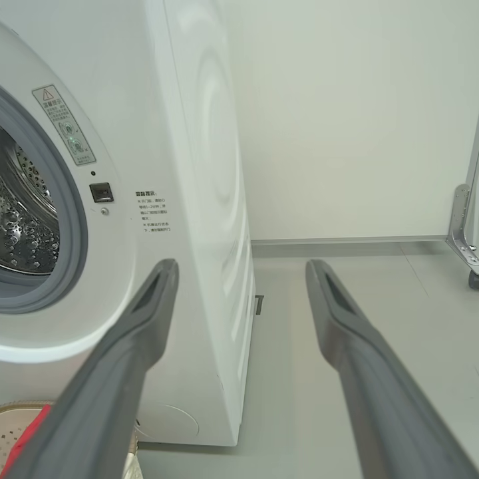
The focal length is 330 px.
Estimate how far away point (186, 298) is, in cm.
37.6
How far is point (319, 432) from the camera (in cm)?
54.6
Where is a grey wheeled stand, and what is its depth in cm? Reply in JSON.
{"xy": [456, 240], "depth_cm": 91.3}
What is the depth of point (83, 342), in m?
0.446
